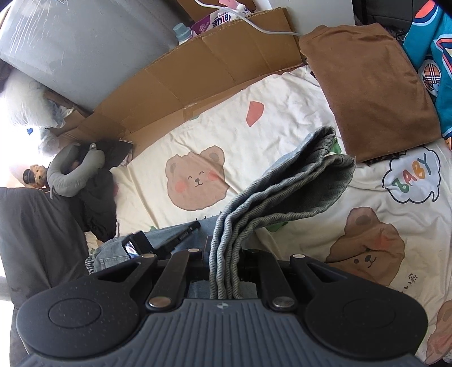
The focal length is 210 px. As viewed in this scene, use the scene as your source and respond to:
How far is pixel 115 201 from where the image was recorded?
0.67 meters

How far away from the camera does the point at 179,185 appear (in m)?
0.59

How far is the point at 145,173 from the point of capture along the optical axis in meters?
0.66

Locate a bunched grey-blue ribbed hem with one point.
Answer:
(283, 192)

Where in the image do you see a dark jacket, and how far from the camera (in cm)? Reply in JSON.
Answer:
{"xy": [96, 198], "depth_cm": 63.5}

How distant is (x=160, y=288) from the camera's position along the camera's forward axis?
2.49 inches

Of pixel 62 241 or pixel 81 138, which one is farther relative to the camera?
pixel 81 138

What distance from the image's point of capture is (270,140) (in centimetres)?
49.6

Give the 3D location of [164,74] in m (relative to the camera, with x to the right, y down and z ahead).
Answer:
(-0.192, -0.361, 0.543)

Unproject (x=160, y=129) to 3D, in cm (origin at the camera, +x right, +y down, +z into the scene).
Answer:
(-24.4, -23.4, 72.0)

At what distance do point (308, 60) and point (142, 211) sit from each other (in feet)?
2.02

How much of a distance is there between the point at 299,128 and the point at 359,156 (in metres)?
0.16

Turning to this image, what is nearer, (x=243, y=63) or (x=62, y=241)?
(x=243, y=63)

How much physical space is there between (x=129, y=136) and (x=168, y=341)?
0.92 metres

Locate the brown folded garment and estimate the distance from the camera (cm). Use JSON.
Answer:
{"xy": [367, 90], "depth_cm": 31.4}

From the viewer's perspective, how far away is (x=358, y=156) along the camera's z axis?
0.36 m

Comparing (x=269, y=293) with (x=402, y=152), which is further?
(x=402, y=152)

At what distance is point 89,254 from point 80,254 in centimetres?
4.2

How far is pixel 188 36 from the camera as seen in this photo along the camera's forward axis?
497 millimetres

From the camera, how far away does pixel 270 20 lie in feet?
1.21
